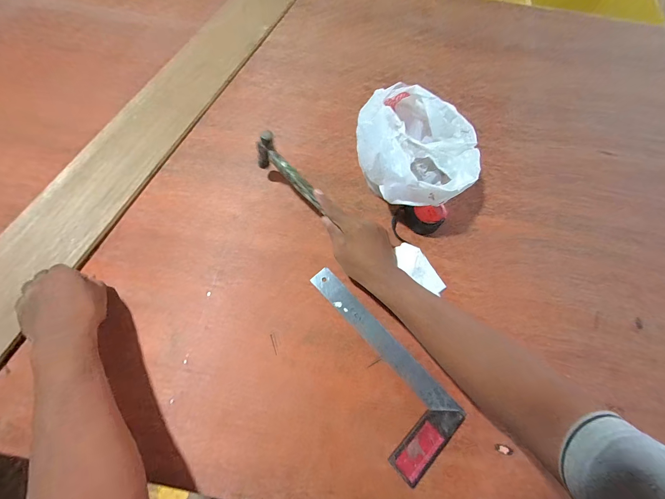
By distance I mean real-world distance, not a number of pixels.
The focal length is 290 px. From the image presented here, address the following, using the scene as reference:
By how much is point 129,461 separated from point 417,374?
36.9 cm

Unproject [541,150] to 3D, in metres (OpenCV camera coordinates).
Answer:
(0.454, -0.215, 0.631)

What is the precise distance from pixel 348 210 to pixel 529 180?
0.385 meters

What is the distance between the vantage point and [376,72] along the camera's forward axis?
0.695 metres

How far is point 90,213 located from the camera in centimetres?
50.0

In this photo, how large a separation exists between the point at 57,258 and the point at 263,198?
13.21 inches

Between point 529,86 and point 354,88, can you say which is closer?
point 354,88

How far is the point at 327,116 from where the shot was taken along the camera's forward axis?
62.6 cm

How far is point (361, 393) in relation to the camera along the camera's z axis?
0.432m

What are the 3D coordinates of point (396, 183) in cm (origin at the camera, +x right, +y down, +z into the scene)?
(9.6, -9.8, 43.4)

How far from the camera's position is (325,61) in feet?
2.297

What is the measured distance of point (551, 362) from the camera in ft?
1.511

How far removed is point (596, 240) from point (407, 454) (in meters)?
0.516

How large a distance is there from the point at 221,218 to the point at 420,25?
2.396 ft

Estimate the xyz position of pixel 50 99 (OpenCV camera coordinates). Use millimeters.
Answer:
(-571, -303, 590)

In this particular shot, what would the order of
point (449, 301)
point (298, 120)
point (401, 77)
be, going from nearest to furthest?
point (449, 301), point (298, 120), point (401, 77)

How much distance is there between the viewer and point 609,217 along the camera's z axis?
551mm

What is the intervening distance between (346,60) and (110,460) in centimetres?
83.2

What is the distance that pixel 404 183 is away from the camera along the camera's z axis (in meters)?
0.422

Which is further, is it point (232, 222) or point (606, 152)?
point (606, 152)

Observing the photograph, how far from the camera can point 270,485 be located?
0.383 meters

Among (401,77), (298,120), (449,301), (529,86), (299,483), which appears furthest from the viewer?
(529,86)

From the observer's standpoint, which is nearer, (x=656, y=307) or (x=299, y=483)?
(x=299, y=483)
